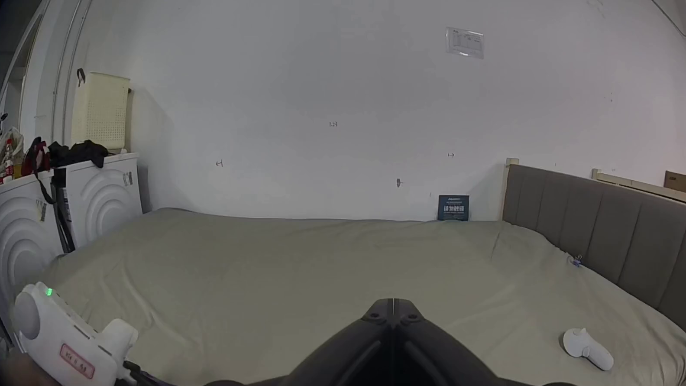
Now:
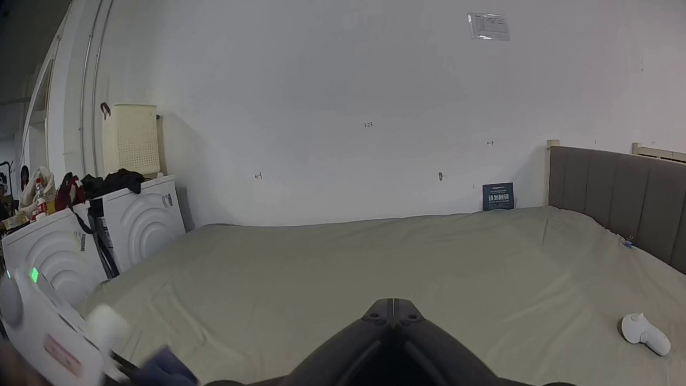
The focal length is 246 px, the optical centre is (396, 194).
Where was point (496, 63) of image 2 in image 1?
[466, 78]
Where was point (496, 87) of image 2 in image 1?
[463, 102]
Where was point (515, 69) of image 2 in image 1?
[484, 87]
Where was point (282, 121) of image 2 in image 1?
[249, 111]
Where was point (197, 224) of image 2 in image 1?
[154, 206]
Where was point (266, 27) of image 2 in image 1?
[249, 14]
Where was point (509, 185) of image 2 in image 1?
[466, 198]
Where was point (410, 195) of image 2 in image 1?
[366, 198]
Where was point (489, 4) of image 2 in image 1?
[469, 21]
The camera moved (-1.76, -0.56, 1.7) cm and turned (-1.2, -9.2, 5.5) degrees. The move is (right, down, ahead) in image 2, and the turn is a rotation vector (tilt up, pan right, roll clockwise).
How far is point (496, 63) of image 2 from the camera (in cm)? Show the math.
In image 1: (466, 78)
Lens distortion: too large to triangulate
Estimated depth ≈ 109.3 cm
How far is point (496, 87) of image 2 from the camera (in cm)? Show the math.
In image 1: (463, 102)
Lens distortion: too large to triangulate
Estimated depth ≈ 112.1 cm
